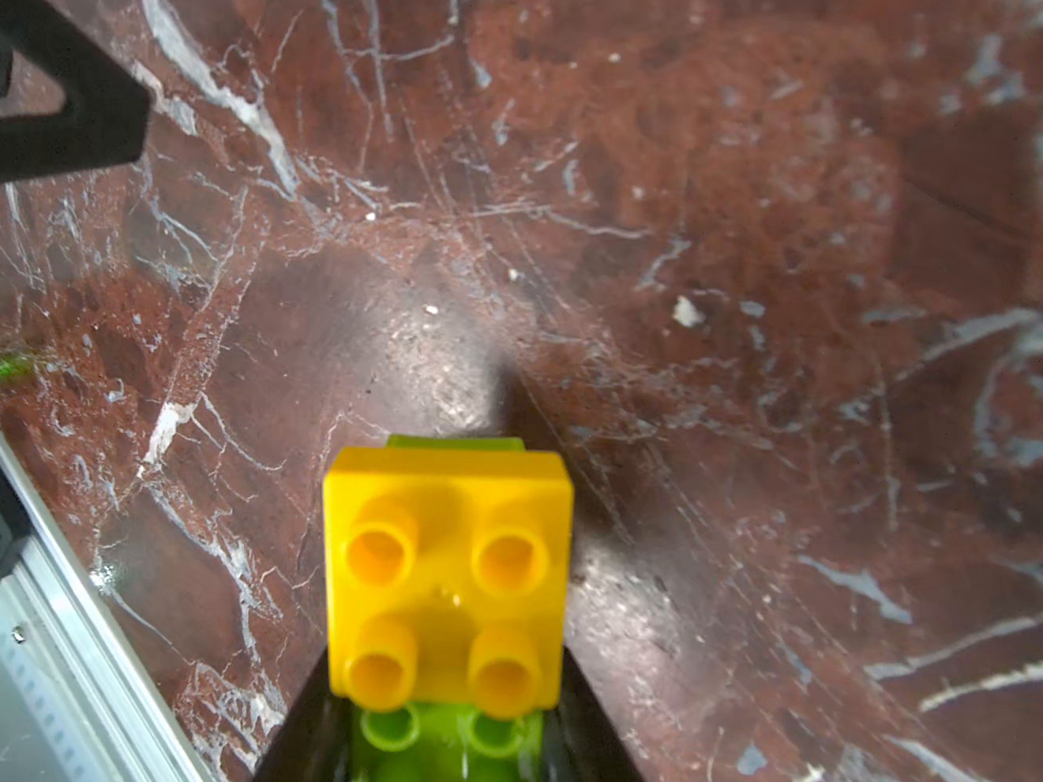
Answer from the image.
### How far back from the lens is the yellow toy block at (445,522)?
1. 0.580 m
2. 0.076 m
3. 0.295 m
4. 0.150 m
2

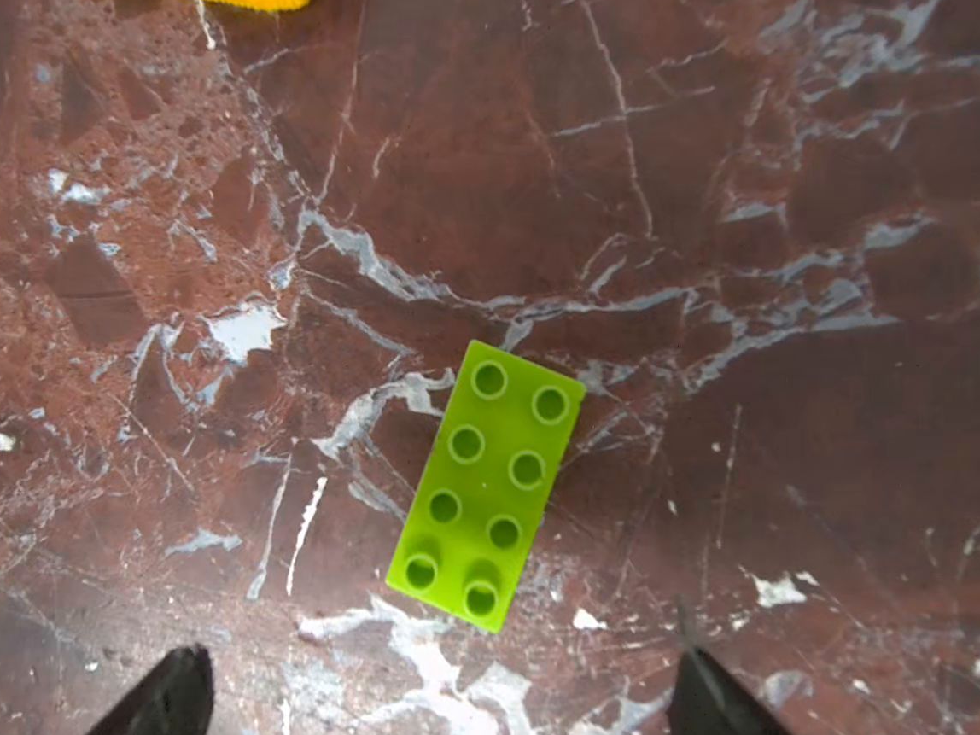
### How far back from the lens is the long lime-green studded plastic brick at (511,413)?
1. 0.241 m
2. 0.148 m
2

